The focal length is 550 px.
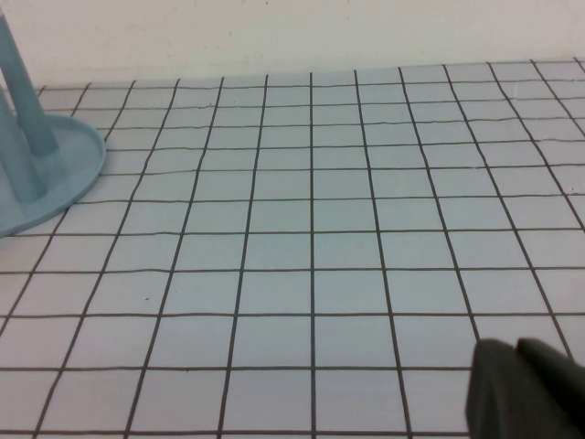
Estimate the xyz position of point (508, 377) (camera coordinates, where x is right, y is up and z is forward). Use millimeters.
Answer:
(38, -26, 95)

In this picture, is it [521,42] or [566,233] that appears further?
[521,42]

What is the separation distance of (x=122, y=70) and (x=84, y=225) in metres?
0.224

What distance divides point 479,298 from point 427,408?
0.088 meters

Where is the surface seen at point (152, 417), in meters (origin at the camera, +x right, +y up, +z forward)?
(-0.069, -0.100, 0.290)

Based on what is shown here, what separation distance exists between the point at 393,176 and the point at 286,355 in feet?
0.624

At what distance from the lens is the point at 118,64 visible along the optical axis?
559 mm

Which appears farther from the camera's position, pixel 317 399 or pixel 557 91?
pixel 557 91

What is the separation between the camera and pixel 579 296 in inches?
13.64

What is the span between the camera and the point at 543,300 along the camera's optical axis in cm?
34.6

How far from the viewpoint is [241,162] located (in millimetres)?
461

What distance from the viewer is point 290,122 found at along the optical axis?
19.99 inches

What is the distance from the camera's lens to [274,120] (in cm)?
51.1

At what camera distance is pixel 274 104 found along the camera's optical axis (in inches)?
20.90

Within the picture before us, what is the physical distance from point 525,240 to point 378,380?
0.523ft

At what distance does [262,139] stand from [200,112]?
0.077 m

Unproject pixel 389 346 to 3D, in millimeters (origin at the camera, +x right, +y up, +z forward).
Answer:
(61, -70, 321)

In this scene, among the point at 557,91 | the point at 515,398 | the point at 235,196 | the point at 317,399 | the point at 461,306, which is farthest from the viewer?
the point at 557,91

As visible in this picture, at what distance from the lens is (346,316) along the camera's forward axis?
338mm

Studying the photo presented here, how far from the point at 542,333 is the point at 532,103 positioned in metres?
0.273

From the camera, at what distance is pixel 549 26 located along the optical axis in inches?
22.00

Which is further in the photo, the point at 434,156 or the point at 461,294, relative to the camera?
the point at 434,156

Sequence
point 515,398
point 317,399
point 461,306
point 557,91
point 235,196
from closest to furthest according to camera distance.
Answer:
point 515,398 → point 317,399 → point 461,306 → point 235,196 → point 557,91
